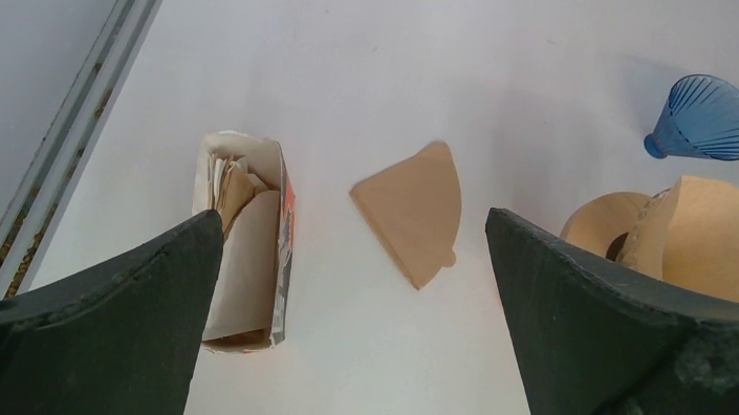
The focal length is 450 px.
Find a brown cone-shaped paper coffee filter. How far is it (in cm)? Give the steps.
Pixel: (408, 199)
Edge pixels: (395, 164), (454, 261)
Span in pixels = √((454 − 395)² + (261 − 164)²) = 114 px
Actual span ≈ 11.1 cm
Depth = focal length × actual span ÷ span in pixels = 450 × 11.1 ÷ 114 = 43.8 cm
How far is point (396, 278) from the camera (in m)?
0.422
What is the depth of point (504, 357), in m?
0.410
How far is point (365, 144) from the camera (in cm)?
46.6
